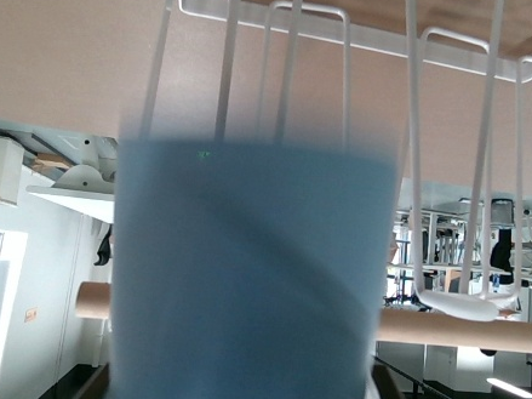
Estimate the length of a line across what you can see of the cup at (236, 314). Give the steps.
Real span: about 6.1 cm
Edge pixels: (111, 311), (375, 319)
Span in pixels = sqrt((375 - 111)^2 + (319 - 311)^2) = 264 px
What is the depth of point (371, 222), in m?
0.105
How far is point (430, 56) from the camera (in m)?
0.290
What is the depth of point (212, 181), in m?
0.095
